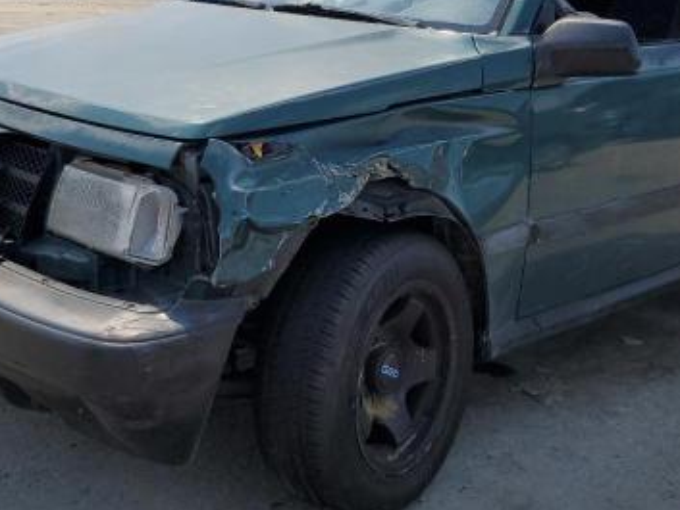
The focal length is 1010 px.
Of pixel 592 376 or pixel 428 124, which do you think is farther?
pixel 592 376

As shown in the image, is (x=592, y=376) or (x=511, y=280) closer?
(x=511, y=280)

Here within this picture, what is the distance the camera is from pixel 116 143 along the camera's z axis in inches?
97.2

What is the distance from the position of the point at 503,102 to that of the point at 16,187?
4.61 feet

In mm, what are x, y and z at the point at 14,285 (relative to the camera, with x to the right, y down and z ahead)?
(-805, 74, 2544)

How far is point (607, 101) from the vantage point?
3.30 metres

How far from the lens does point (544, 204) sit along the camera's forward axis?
3192 mm

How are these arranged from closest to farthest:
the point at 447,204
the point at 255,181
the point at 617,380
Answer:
the point at 255,181, the point at 447,204, the point at 617,380

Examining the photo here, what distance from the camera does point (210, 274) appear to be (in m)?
2.38

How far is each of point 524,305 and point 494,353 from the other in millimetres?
209

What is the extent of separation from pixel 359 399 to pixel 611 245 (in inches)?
50.0

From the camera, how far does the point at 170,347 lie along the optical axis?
231 cm

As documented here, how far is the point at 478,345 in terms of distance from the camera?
10.5 ft

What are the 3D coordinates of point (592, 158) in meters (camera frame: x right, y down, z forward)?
(0.84, -0.32, 3.31)

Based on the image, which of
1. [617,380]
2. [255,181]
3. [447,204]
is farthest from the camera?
[617,380]

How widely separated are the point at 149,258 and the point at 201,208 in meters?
0.18

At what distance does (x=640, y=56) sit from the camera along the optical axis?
3271 millimetres

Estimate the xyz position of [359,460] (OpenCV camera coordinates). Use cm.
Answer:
(5, 56, 279)

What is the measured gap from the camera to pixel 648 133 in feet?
11.5

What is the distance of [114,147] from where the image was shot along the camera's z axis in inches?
97.1

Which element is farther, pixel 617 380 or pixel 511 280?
pixel 617 380

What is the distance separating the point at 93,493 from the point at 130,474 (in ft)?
0.49

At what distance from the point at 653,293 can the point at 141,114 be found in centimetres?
224
